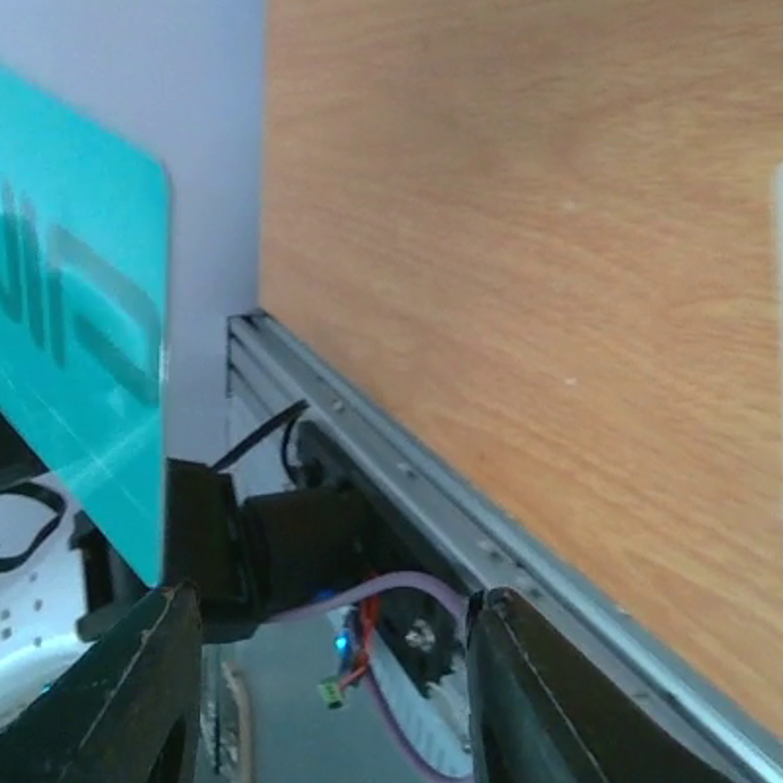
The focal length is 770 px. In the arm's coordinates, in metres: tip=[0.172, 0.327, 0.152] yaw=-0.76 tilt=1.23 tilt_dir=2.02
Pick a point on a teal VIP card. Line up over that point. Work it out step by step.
Teal VIP card: pixel (44, 208)
Spot straight below the gripper: (333, 629)
Error right in the image ~ -0.004 m
Error up in the image ~ 0.051 m
Image right, in the arm's axes = (cos(yaw), sin(yaw)) = (cos(-0.76), sin(-0.76)) = (0.725, -0.689)
Image up, in the arm's axes = (-sin(yaw), cos(yaw)) = (0.689, 0.725)
Move = error right * image right + error up * image up = -0.004 * (0.725, -0.689) + 0.051 * (0.689, 0.725) = (0.032, 0.040) m
Goal = tip + move = (0.172, 0.327) + (0.032, 0.040) = (0.204, 0.367) m
Length of the move = sqrt(0.032**2 + 0.040**2) = 0.051 m
Lined up before the move (within 0.02 m)? 0.051 >= 0.02, so no
